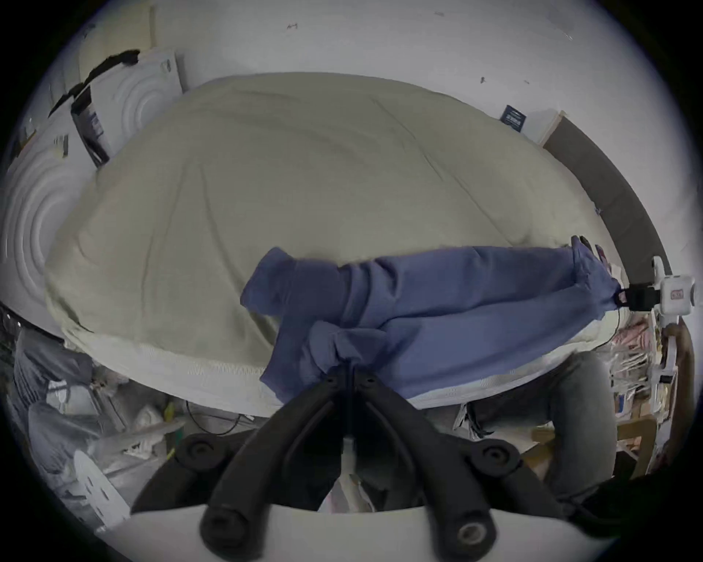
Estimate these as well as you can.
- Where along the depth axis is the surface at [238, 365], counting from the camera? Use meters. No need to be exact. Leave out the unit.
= 0.15
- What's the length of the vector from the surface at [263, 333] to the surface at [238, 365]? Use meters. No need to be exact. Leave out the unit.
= 0.04
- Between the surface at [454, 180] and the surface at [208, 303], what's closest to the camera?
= surface at [208, 303]
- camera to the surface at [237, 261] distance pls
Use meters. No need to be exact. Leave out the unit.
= 0.17
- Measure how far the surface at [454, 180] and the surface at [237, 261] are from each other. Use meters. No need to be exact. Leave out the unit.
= 0.32
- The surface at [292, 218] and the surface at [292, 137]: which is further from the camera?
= surface at [292, 137]
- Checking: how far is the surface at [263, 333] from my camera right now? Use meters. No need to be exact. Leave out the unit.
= 0.16
